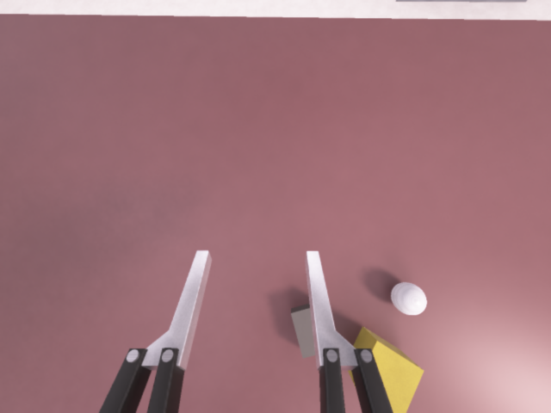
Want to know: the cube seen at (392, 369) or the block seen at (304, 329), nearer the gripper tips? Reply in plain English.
Pretty sure it's the block.
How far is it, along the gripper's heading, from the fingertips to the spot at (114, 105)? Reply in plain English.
Approx. 24.4 cm.
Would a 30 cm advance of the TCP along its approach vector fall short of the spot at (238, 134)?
No.
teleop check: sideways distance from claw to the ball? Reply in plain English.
Estimate: 13.1 cm right.
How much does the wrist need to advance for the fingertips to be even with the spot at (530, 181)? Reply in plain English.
Something like 10.9 cm.
